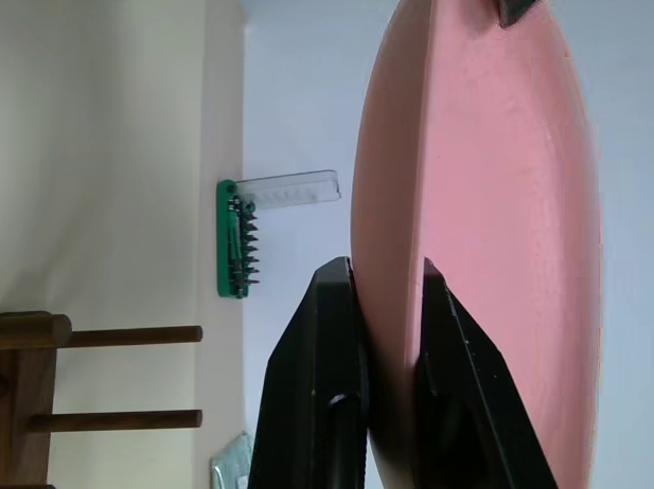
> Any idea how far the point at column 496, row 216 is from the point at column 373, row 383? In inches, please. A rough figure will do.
About 5in
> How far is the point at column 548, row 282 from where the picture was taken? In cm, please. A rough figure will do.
About 20cm
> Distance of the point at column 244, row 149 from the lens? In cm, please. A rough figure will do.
About 73cm
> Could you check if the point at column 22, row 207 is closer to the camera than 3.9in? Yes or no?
No
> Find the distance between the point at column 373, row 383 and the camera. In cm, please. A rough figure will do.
About 7cm
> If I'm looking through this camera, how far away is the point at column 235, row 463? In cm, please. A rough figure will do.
About 55cm
